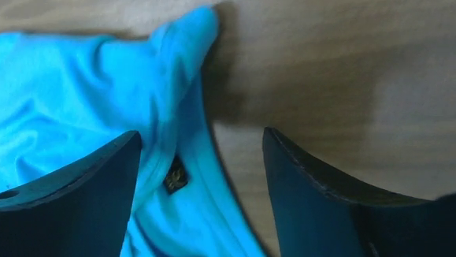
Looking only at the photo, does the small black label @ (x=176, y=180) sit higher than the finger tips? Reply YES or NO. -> NO.
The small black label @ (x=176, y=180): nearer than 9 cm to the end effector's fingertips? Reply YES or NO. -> YES.
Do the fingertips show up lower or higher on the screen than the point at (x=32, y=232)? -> Higher.
